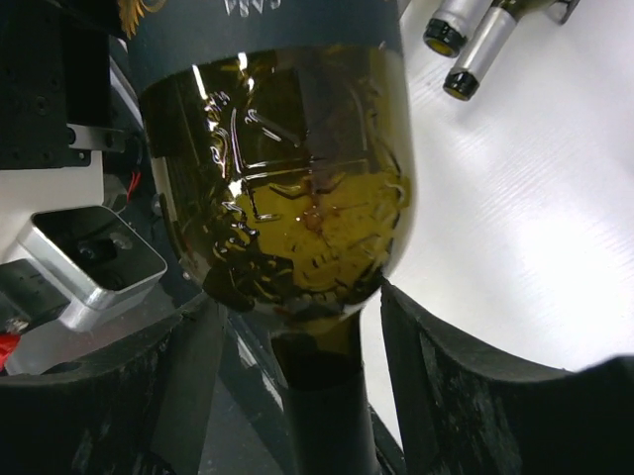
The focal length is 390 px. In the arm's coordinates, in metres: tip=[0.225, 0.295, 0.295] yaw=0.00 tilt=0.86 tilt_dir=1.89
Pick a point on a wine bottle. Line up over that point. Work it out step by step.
Wine bottle: pixel (470, 69)
Spot straight below the gripper: (405, 240)
Error right in the image ≈ 0.062 m
Error up in the image ≈ 0.149 m
Image right, in the arm's axes = (cos(yaw), sin(yaw)) = (cos(0.00), sin(0.00)) = (1.000, 0.000)
Image up, in the arm's axes = (-sin(yaw), cos(yaw)) = (0.000, 1.000)
Move = error right * image right + error up * image up = 0.062 * (1.000, 0.000) + 0.149 * (0.000, 1.000) = (0.062, 0.149) m
Target = tip + move = (0.225, 0.295) + (0.062, 0.149) = (0.287, 0.444) m
Length of the move = sqrt(0.062^2 + 0.149^2) = 0.161 m
Lined up already (within 0.02 m)? 0.161 >= 0.02, so no
